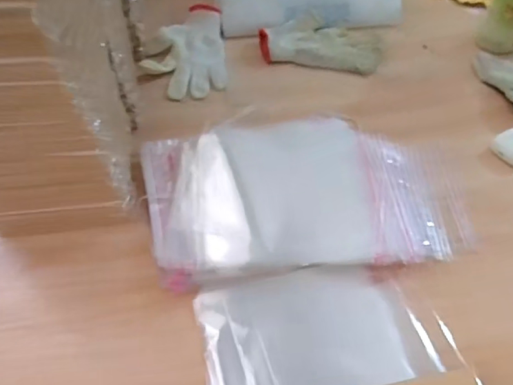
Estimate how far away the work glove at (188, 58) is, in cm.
76.5
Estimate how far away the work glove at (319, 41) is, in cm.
77.7
